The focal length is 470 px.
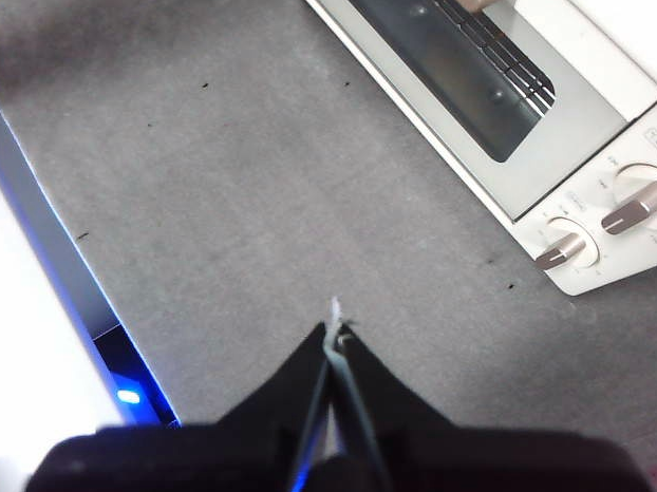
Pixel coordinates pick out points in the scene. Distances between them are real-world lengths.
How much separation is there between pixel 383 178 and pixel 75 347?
0.262 meters

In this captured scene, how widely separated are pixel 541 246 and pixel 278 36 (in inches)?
11.03

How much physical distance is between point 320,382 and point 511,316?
0.296 meters

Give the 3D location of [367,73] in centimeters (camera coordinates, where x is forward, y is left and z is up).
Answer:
(41.2, -3.3, 15.0)

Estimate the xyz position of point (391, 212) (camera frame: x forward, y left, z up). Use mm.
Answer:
(378, -50, 27)

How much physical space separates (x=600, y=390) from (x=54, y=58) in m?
0.505

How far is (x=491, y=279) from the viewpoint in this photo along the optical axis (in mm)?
366

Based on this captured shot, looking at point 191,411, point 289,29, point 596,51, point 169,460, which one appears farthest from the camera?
point 289,29

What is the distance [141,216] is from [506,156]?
0.881 feet

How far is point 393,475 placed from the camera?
0.066 m

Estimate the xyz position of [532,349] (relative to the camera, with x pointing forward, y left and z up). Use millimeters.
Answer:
(352, -151, -77)

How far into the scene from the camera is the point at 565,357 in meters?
0.352

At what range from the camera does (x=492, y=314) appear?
1.175 feet

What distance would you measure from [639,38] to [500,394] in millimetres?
245

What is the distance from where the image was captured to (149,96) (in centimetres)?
39.7

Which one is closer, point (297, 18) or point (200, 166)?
point (200, 166)

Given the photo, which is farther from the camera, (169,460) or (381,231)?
(381,231)

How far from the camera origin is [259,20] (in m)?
0.421

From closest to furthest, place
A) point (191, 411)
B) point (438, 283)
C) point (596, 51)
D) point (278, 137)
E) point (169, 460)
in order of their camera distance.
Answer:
point (169, 460)
point (596, 51)
point (191, 411)
point (438, 283)
point (278, 137)

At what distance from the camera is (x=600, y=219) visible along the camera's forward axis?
0.259 metres

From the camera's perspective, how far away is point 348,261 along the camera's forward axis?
366 millimetres

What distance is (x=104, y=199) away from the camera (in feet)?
1.218

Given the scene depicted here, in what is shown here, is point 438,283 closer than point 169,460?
No
